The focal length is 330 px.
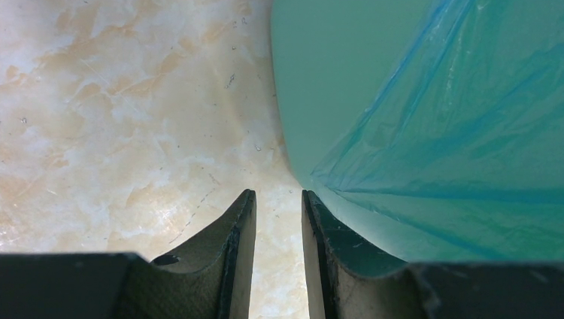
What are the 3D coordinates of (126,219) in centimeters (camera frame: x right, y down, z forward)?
(-10.2, 3.9, 21.1)

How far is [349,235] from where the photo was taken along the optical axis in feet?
0.32

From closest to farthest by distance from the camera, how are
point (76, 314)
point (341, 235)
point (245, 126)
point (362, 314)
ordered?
point (76, 314) → point (362, 314) → point (341, 235) → point (245, 126)

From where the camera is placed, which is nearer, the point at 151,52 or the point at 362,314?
the point at 362,314

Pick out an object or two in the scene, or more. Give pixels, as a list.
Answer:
- hanging bag film (481, 126)

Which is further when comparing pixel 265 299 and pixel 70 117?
pixel 265 299

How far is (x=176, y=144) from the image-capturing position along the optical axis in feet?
0.71

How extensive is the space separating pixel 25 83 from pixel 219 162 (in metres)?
0.12

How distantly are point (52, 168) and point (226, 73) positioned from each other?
121 millimetres

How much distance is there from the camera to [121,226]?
21.1cm

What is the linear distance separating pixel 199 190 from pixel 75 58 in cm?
11.0

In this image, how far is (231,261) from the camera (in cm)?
9.1

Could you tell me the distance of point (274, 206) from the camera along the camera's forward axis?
0.26 meters

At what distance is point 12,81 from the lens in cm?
17.1

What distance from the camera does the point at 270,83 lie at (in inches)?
9.27

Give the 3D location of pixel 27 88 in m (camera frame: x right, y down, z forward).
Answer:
(-0.140, -0.039, 0.174)

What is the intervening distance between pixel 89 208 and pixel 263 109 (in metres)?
0.13

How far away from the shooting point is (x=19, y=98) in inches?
6.85
